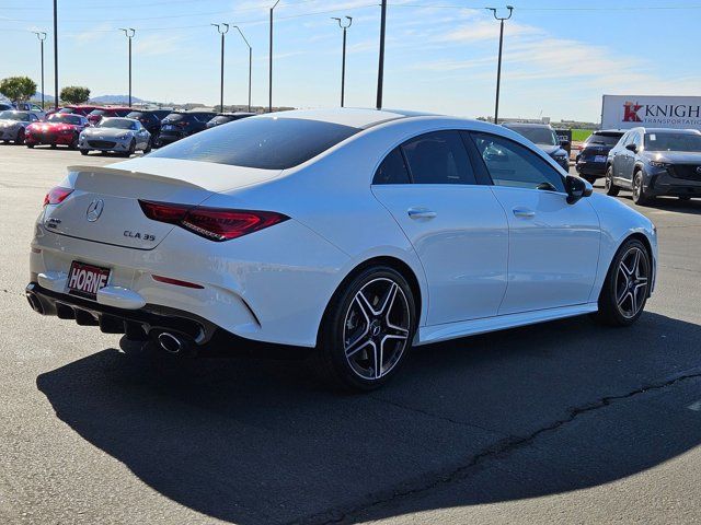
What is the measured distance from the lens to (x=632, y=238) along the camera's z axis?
6984 millimetres

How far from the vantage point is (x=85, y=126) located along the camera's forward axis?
122 feet

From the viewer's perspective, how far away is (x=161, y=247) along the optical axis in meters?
4.34

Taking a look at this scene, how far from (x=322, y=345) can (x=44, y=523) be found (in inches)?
72.8

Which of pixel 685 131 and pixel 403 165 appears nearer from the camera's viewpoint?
pixel 403 165

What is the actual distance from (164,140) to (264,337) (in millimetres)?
33786

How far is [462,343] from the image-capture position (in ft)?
20.6

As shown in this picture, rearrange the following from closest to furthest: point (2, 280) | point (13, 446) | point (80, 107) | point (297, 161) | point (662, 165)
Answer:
point (13, 446) < point (297, 161) < point (2, 280) < point (662, 165) < point (80, 107)

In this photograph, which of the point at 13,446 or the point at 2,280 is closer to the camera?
the point at 13,446

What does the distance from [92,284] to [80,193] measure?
21.3 inches

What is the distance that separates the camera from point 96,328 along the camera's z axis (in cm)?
615

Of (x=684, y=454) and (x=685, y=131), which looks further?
(x=685, y=131)

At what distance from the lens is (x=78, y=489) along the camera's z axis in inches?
139

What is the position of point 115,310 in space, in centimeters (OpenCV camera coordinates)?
(-119, 24, 452)

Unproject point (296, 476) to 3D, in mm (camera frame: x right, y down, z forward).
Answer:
(-228, 901, 3768)

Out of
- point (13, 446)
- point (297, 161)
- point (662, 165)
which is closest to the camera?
point (13, 446)

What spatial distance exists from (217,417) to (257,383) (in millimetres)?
631

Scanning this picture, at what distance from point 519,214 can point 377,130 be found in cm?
122

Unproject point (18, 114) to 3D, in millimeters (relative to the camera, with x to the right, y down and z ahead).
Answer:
(-14417, -6436, 38844)

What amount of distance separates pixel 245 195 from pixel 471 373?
195 centimetres

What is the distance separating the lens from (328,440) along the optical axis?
4219 mm

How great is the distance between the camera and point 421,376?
5.38m

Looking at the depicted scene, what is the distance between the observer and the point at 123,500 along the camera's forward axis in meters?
3.45
